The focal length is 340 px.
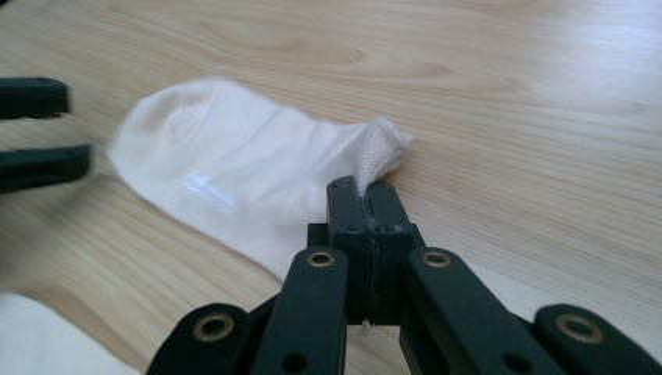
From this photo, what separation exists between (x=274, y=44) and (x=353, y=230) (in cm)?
18.3

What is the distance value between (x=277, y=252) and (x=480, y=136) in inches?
4.09

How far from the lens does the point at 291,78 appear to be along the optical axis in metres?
0.20

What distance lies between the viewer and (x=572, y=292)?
0.381ft

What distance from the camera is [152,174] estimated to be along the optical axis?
180 millimetres

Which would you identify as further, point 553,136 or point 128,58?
point 128,58

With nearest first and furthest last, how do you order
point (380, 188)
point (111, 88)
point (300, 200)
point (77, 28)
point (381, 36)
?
point (380, 188)
point (300, 200)
point (381, 36)
point (111, 88)
point (77, 28)

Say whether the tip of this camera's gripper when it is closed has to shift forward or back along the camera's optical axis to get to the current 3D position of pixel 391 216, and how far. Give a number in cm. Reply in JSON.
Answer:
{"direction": "back", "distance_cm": 2.8}

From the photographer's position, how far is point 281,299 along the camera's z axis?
6.0 centimetres

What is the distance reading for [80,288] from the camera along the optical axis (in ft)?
0.53

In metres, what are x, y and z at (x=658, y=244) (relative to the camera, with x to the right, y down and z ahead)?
(0.114, 0.020, 0.118)

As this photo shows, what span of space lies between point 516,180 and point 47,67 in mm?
351

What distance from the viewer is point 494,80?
0.17 meters

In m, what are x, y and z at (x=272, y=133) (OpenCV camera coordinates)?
(-0.030, -0.028, 0.176)

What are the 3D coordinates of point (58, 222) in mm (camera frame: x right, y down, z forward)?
(-151, 20, 187)

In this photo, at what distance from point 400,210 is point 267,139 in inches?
4.11

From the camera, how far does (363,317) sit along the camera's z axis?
82 millimetres

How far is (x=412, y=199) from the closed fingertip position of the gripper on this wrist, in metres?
0.04

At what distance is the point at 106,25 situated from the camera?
0.949 ft

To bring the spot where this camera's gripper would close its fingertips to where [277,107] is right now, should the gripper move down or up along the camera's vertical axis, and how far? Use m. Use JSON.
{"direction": "up", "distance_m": 0.051}

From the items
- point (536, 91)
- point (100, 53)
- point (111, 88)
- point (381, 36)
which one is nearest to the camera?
point (536, 91)

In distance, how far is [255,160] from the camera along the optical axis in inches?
6.55

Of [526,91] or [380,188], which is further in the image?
[526,91]

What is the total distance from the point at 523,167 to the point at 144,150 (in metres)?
0.19

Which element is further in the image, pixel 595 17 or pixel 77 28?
pixel 77 28

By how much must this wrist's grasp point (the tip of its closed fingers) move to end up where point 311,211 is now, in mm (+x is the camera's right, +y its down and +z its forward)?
(-16, 3, 13)

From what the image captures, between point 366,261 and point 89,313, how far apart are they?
145 millimetres
